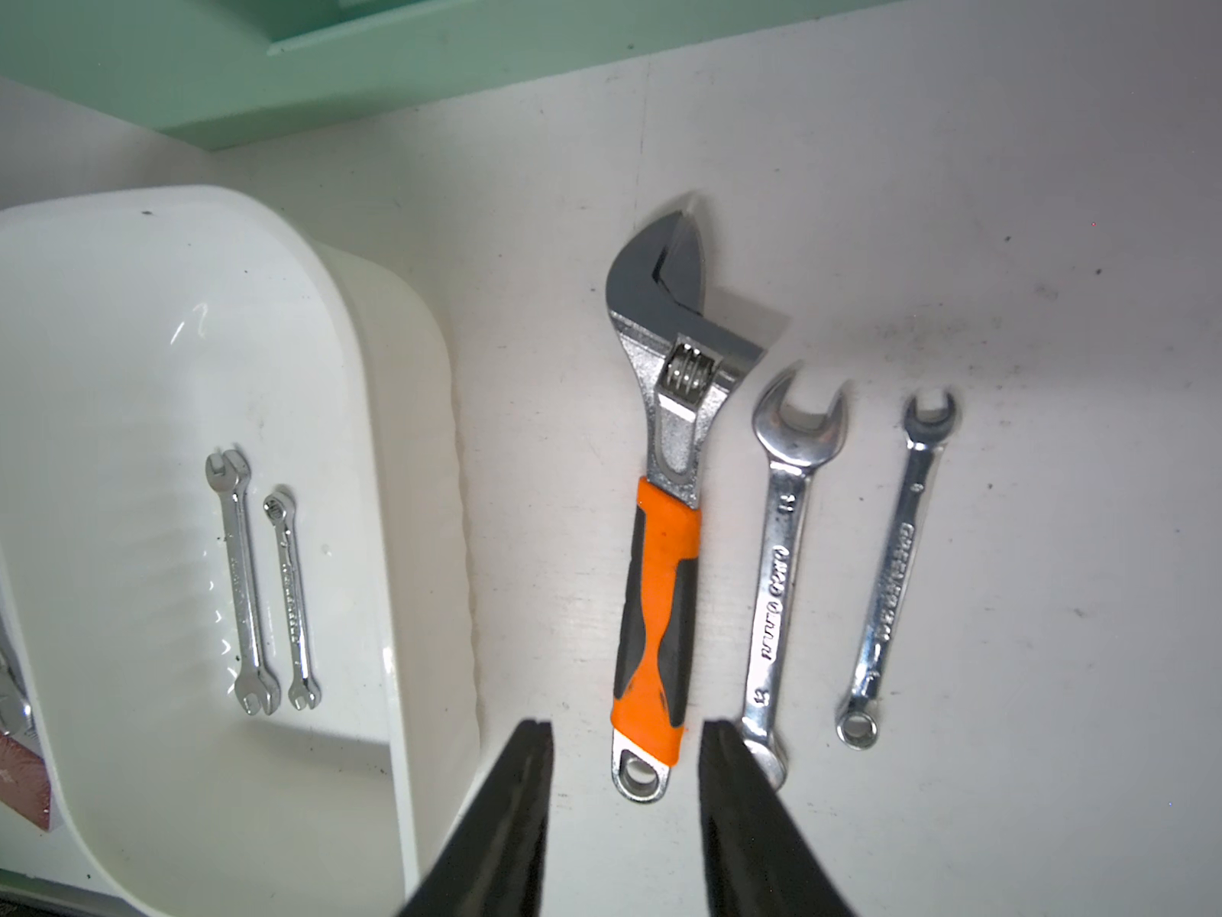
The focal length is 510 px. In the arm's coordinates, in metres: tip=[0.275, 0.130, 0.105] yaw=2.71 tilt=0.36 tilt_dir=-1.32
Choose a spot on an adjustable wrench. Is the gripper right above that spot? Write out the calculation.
Adjustable wrench: pixel (658, 571)
Where the gripper would land: (673, 566)
Error right in the image ≈ -0.005 m
Error up in the image ≈ -0.002 m
Image right, in the arm's axes = (cos(yaw), sin(yaw)) = (cos(2.71), sin(2.71)) = (-0.908, 0.418)
Image up, in the arm's axes = (-sin(yaw), cos(yaw)) = (-0.418, -0.908)
Move = error right × image right + error up × image up = -0.005 × (-0.908, 0.418) + (-0.002) × (-0.418, -0.908) = (0.005, 0.000) m
Goal = tip + move = (0.275, 0.130) + (0.005, 0.000) = (0.280, 0.130) m
Length of the move = √(0.005² + 0.000²) = 0.005 m
Lined up (within 0.02 m)? 0.005 < 0.02, so yes
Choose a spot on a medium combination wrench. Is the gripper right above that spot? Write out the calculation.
Medium combination wrench: pixel (778, 555)
Where the gripper would land: (673, 566)
Error right in the image ≈ 0.036 m
Error up in the image ≈ 0.003 m
Image right, in the arm's axes = (cos(yaw), sin(yaw)) = (cos(2.71), sin(2.71)) = (-0.908, 0.418)
Image up, in the arm's axes = (-sin(yaw), cos(yaw)) = (-0.418, -0.908)
Move = error right × image right + error up × image up = 0.036 × (-0.908, 0.418) + 0.003 × (-0.418, -0.908) = (-0.034, 0.012) m
Goal = tip + move = (0.275, 0.130) + (-0.034, 0.012) = (0.241, 0.142) m
Length of the move = √((-0.034)² + 0.012²) = 0.036 m
Lined up (within 0.02 m)? 0.036 ≥ 0.02, so no
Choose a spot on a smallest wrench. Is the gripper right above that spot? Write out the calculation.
Smallest wrench: pixel (292, 602)
Where the gripper would land: (673, 566)
Error right in the image ≈ -0.173 m
Error up in the image ≈ -0.038 m
Image right, in the arm's axes = (cos(yaw), sin(yaw)) = (cos(2.71), sin(2.71)) = (-0.908, 0.418)
Image up, in the arm's axes = (-sin(yaw), cos(yaw)) = (-0.418, -0.908)
Move = error right × image right + error up × image up = -0.173 × (-0.908, 0.418) + (-0.038) × (-0.418, -0.908) = (0.173, -0.038) m
Goal = tip + move = (0.275, 0.130) + (0.173, -0.038) = (0.448, 0.092) m
Length of the move = √(0.173² + (-0.038)²) = 0.177 m
Lined up (within 0.02 m)? 0.177 ≥ 0.02, so no
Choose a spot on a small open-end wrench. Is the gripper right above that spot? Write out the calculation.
Small open-end wrench: pixel (242, 588)
Where the gripper would land: (673, 566)
Error right in the image ≈ -0.201 m
Error up in the image ≈ -0.034 m
Image right, in the arm's axes = (cos(yaw), sin(yaw)) = (cos(2.71), sin(2.71)) = (-0.908, 0.418)
Image up, in the arm's axes = (-sin(yaw), cos(yaw)) = (-0.418, -0.908)
Move = error right × image right + error up × image up = -0.201 × (-0.908, 0.418) + (-0.034) × (-0.418, -0.908) = (0.197, -0.053) m
Goal = tip + move = (0.275, 0.130) + (0.197, -0.053) = (0.472, 0.077) m
Length of the move = √(0.197² + (-0.053)²) = 0.204 m
Lined up (within 0.02 m)? 0.204 ≥ 0.02, so no
